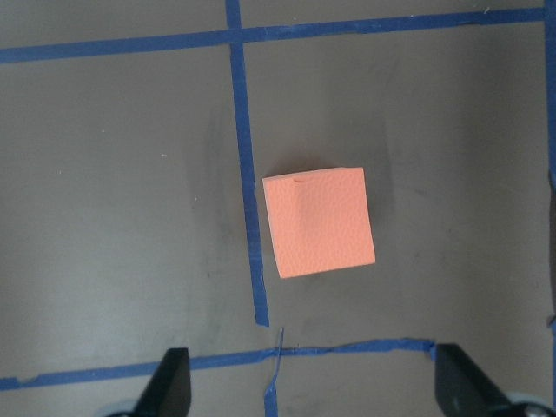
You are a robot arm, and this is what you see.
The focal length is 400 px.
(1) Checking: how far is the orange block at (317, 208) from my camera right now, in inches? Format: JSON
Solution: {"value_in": 9.6}
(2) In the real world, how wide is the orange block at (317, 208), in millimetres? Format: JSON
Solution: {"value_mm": 60}
